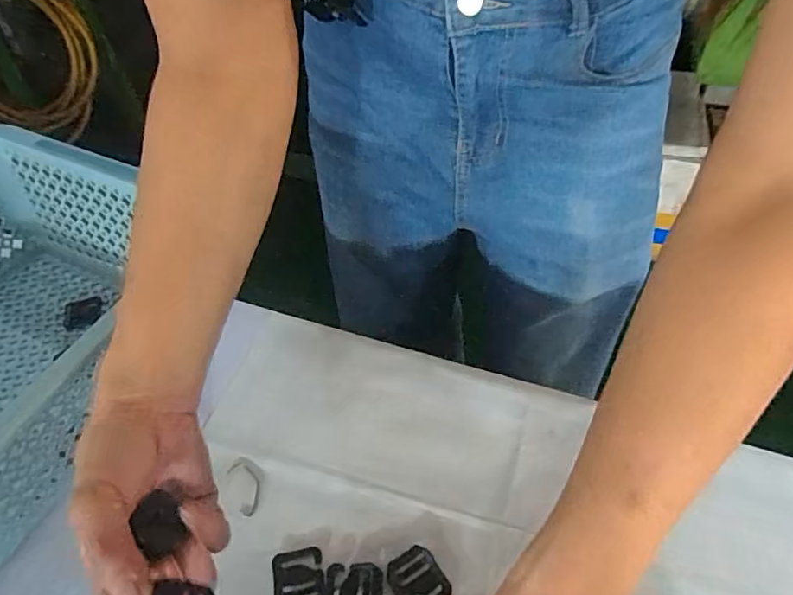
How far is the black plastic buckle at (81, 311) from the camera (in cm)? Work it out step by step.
Opposite edges: (62, 312), (103, 312)
Real size ≈ 3.5 cm
Size in the image = 103 - 62 = 41 px
Focal length ≈ 540 px
Distance = focal length * real size / size in the image = 540 * 3.5 / 41 = 46.1 cm
